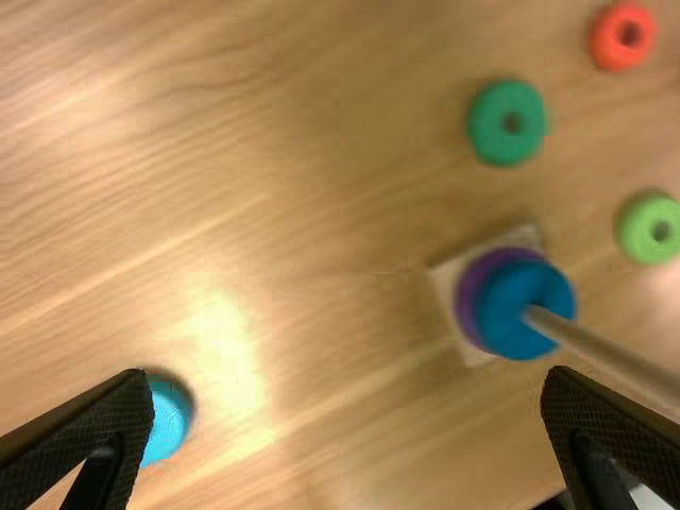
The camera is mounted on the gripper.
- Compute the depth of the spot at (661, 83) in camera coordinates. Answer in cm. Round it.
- 31 centimeters.
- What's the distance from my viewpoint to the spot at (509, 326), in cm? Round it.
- 26 centimeters.
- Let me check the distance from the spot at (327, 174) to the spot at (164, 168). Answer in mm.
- roughly 108 millimeters
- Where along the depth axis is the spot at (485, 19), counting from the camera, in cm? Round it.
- 28 centimeters, roughly.
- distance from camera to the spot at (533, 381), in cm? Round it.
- Around 34 centimeters.
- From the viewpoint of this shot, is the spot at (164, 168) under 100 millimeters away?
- Nope.
